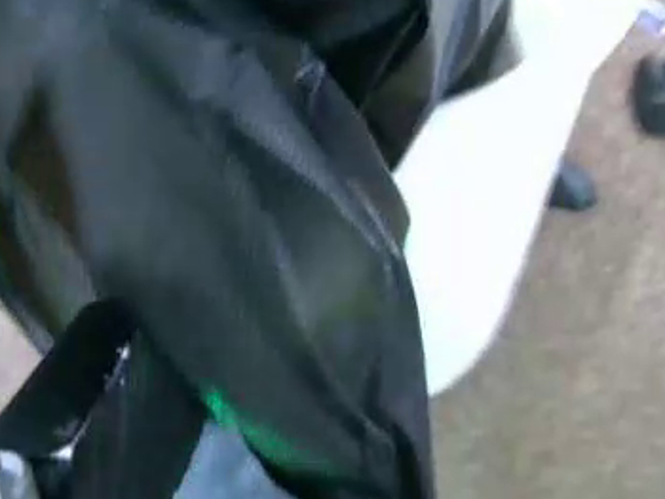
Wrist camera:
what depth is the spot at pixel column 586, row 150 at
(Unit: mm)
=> 491 millimetres
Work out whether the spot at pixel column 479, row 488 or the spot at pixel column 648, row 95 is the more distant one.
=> The spot at pixel column 648, row 95
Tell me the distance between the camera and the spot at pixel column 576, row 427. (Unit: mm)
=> 411 millimetres
